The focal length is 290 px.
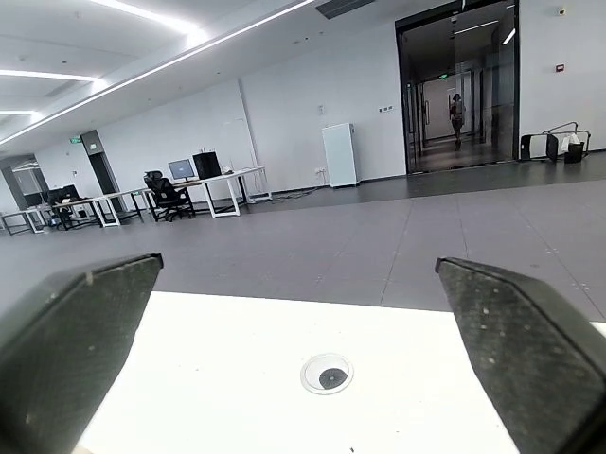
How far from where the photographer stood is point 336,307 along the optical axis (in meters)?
0.43

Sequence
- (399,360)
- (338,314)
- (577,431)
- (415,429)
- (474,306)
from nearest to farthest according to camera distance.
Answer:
(577,431), (474,306), (415,429), (399,360), (338,314)

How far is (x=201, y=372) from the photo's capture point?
0.35 meters

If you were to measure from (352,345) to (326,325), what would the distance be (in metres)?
0.06

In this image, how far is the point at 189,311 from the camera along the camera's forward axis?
0.50 metres

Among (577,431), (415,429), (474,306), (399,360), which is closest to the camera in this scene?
(577,431)

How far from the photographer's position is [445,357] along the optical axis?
0.989 feet

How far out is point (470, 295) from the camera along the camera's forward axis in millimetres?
78

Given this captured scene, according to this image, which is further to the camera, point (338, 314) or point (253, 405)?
point (338, 314)

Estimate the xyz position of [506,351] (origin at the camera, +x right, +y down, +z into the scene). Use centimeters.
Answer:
(4.5, 2.4, 6.4)

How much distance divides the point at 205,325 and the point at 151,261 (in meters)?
0.39

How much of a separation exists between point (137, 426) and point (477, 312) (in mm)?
344

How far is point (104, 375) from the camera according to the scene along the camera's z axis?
0.224ft

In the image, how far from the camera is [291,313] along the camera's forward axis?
43.7 centimetres

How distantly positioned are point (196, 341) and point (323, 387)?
0.21m

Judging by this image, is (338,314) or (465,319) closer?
(465,319)

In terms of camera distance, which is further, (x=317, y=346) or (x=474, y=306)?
(x=317, y=346)

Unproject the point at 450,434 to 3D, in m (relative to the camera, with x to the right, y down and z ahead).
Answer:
(0.117, 0.151, 0.227)

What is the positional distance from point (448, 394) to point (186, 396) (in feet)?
0.88

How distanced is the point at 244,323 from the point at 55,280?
15.31 inches

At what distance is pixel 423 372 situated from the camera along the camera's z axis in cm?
28.9

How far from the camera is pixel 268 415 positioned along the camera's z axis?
274mm

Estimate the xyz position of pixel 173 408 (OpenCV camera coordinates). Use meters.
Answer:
(-0.136, 0.174, 0.304)
